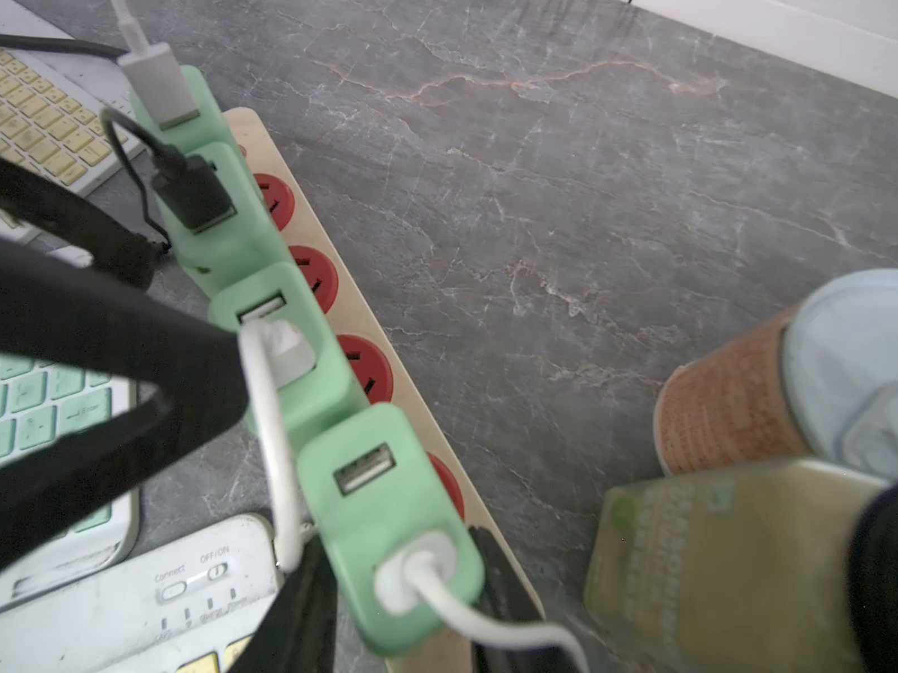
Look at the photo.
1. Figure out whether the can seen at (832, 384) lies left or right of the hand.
right
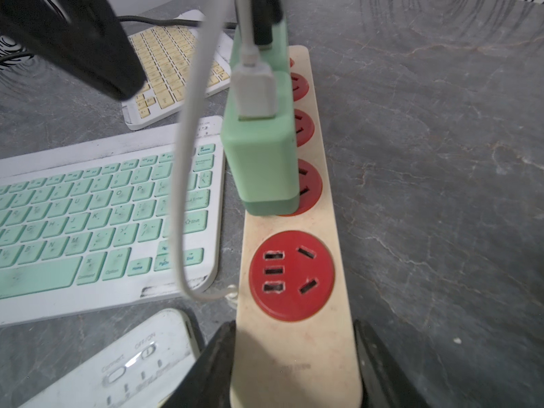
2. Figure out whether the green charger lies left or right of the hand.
left
